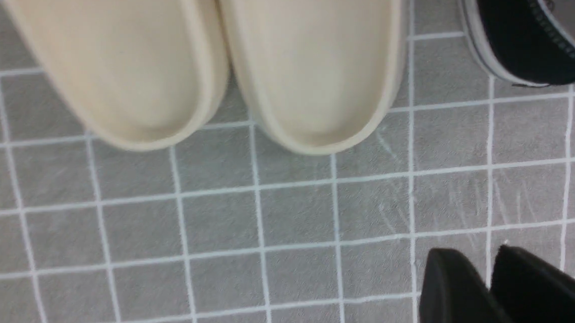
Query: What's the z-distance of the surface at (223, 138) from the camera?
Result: 10.7 in
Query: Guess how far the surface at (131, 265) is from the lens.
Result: 11.2 in
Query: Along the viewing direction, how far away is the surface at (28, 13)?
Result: 8.8 in
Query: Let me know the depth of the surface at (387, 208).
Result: 11.0 in
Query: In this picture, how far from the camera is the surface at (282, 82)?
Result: 9.7 in
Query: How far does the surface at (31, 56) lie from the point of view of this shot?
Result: 10.4 in
